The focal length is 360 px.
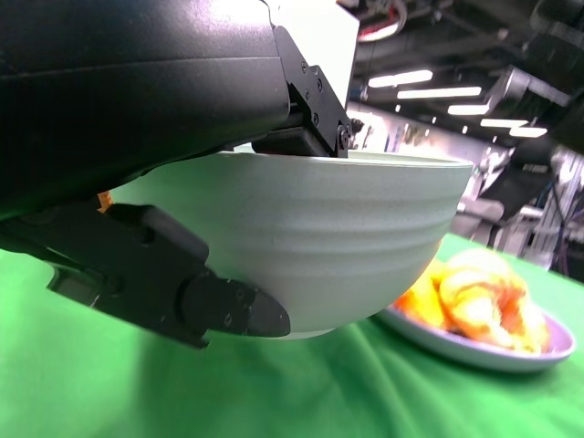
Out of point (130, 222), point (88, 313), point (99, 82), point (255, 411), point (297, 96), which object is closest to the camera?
point (99, 82)

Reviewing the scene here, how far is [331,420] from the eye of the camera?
0.19 metres

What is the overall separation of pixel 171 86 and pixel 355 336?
0.823 ft

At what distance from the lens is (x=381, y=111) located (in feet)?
17.80

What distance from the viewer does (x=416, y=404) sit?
218 mm

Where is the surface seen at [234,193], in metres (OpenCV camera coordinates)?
(-0.024, -0.010, 0.135)

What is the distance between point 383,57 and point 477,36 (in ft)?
4.43

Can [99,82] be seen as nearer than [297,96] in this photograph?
Yes

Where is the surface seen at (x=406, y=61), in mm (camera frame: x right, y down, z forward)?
(1612, -2345, 5270)

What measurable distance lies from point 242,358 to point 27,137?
0.20m

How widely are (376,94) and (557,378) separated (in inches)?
218.64

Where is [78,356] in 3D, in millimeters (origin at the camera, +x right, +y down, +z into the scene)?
(-126, 78, 203)

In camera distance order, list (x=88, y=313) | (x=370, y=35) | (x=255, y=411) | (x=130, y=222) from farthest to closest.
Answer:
1. (x=370, y=35)
2. (x=88, y=313)
3. (x=255, y=411)
4. (x=130, y=222)

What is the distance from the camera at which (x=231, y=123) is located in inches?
3.61

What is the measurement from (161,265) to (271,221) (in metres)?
0.05

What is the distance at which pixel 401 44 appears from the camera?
505.7cm

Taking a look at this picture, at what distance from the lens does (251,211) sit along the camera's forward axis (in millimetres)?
137

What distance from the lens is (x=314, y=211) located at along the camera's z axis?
5.35 inches

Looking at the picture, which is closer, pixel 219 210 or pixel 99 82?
pixel 99 82

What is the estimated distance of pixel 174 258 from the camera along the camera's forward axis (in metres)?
0.10

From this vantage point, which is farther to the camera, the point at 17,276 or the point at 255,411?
the point at 17,276

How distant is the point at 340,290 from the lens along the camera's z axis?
157 mm

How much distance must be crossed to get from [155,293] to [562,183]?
265.7 centimetres
